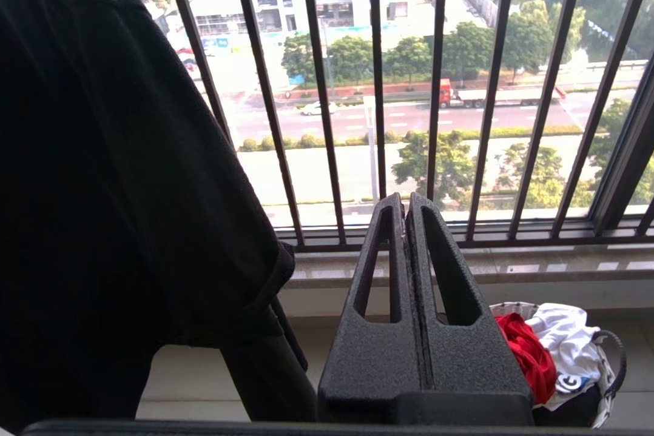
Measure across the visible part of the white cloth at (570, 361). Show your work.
True size ≈ 20.7 cm
Endpoints: (558, 303), (577, 395)
Size in pixels = √((577 - 558)² + (395 - 303)²) = 94 px
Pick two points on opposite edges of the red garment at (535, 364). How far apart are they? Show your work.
True size ≈ 19.4 cm
Endpoints: (511, 313), (550, 395)
Size in pixels = √((550 - 511)² + (395 - 313)²) = 91 px
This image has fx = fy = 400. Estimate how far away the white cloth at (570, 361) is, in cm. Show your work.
Depth = focal length × true size / size in pixels = 400 × 20.7 / 94 = 88.1 cm
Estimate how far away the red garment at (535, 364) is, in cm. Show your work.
Depth = focal length × true size / size in pixels = 400 × 19.4 / 91 = 85.3 cm
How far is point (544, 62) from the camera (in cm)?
83.8
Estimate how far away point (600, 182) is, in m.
1.092
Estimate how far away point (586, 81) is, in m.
0.869
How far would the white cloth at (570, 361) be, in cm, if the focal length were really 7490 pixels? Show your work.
Depth = focal length × true size / size in pixels = 7490 × 20.7 / 94 = 1649.4 cm
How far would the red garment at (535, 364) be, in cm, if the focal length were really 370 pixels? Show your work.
Depth = focal length × true size / size in pixels = 370 × 19.4 / 91 = 78.9 cm
